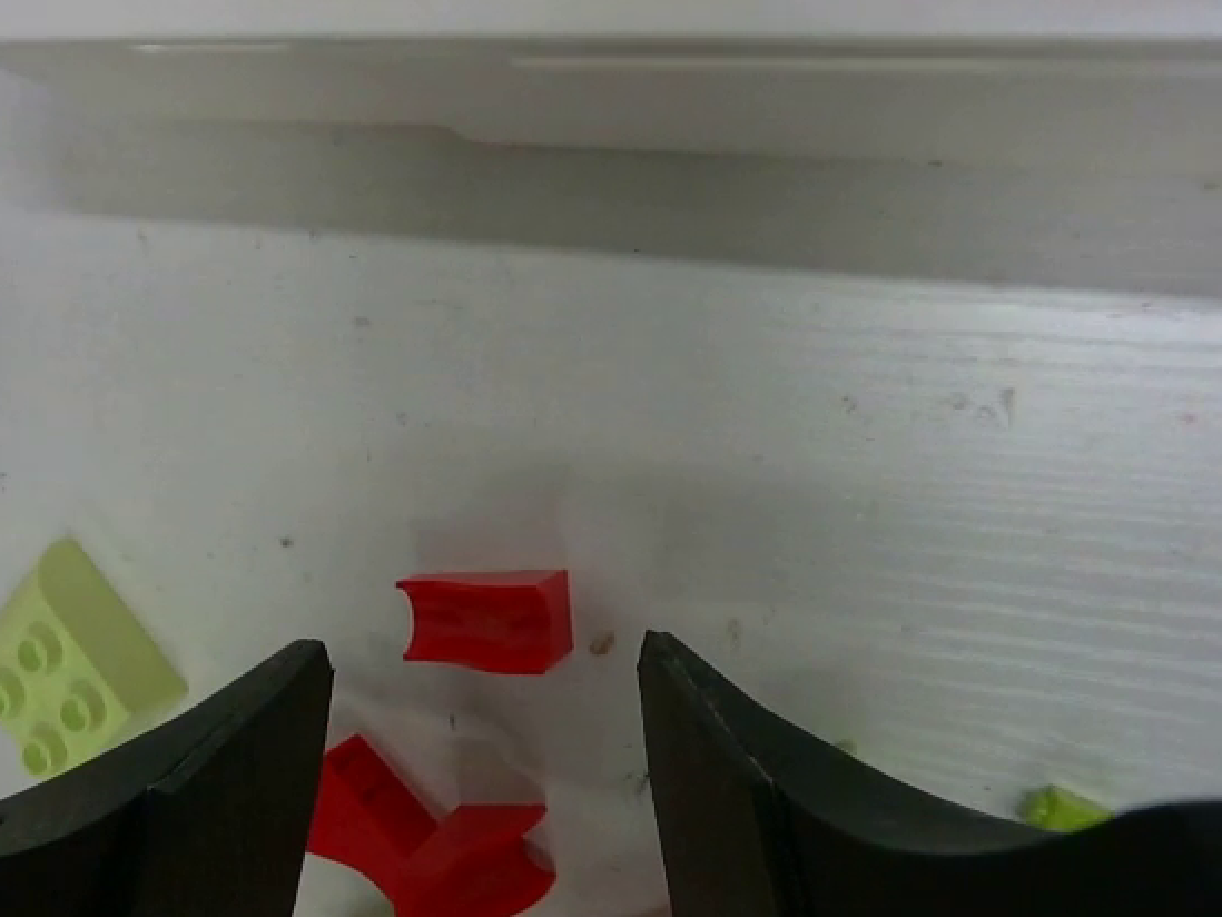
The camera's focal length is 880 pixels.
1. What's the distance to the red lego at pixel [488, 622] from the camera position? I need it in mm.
About 162 mm
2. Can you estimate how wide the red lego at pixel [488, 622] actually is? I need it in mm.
About 18 mm
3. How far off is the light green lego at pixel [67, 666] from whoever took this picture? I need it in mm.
About 186 mm
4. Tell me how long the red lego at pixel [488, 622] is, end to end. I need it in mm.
About 30 mm
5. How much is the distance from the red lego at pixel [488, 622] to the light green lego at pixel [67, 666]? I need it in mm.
About 94 mm
